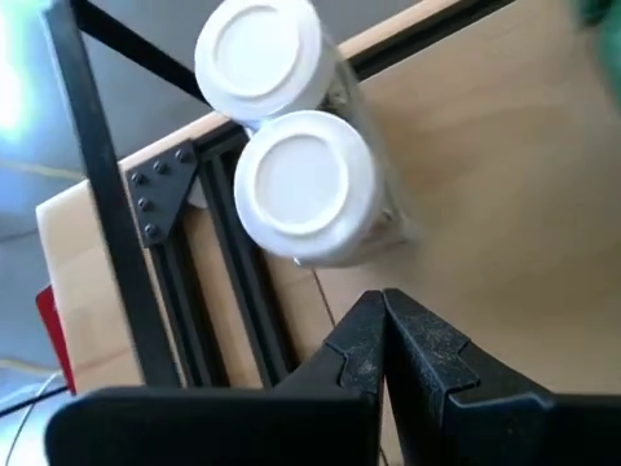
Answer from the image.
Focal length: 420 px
[request] Find how much deeper the point at column 96, row 382 is than the point at column 273, row 35 in this image. Measure in mm. No need to be exact. Number only.
[reply] 203
[request] Find how much deeper the point at column 16, row 86 is than the point at column 542, row 199 in this image. Measure in mm. No need to be exact. Number only.
[reply] 1399
[request] Find how much deeper the point at column 390, row 131 is than the point at column 334, row 143 in this image. Measure in mm. No need to be exact. Number only.
[reply] 101
[request] Tell me how far into the scene the point at column 457, row 244 sits, measured from the camera. Measure in mm. No need to be exact. Number only.
[reply] 207
[request] Estimate the true distance between the point at column 457, row 244 and the point at column 273, row 35. Measure in mm. No need to be exact. Number only.
[reply] 132
[request] In the actual world, the point at column 16, row 86 is how far from the point at column 542, row 199 (mm)? No need to be exact. Number only.
[reply] 1904
